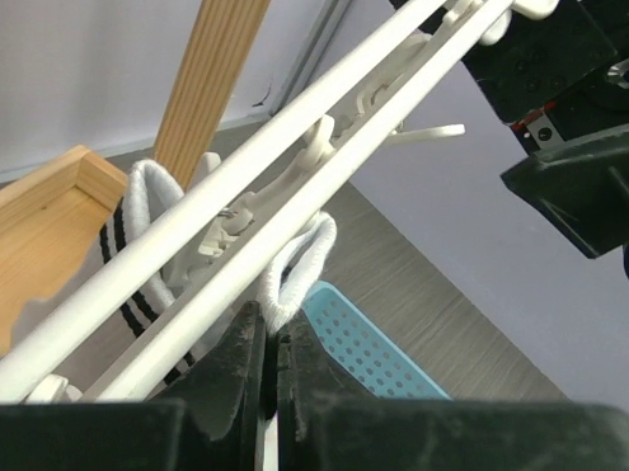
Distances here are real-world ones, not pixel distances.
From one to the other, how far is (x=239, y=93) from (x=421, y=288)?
0.395 m

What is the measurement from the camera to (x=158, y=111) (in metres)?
0.718

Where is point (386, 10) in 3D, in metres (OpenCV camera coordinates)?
(0.101, -0.320, 0.794)

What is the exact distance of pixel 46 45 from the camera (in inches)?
20.57

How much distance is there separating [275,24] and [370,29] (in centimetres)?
14.5

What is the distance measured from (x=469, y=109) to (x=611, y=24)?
1.755 feet

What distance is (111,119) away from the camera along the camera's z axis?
2.178ft

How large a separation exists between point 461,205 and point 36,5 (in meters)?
0.588

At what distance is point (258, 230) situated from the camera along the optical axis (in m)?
0.110

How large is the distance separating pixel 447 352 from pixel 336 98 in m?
0.648

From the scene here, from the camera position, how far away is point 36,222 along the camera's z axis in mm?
545

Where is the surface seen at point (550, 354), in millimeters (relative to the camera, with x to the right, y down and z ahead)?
(333, 169, 793)

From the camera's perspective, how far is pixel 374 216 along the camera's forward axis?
849mm

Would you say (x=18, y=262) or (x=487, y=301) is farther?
(x=487, y=301)

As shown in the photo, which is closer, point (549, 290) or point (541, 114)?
point (541, 114)

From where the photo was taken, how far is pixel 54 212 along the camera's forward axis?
564mm

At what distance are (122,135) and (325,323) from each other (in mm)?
362

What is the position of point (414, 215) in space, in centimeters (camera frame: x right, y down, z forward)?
(15.1, -3.1, 85.1)

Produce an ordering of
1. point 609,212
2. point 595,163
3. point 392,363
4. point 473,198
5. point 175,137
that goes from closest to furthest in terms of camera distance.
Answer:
point 595,163, point 609,212, point 175,137, point 392,363, point 473,198

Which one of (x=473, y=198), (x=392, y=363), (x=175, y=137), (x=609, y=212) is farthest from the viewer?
(x=473, y=198)

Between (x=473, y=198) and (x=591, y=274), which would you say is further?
(x=473, y=198)

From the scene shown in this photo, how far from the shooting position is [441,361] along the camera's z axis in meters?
0.702

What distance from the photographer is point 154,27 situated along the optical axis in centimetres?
61.0
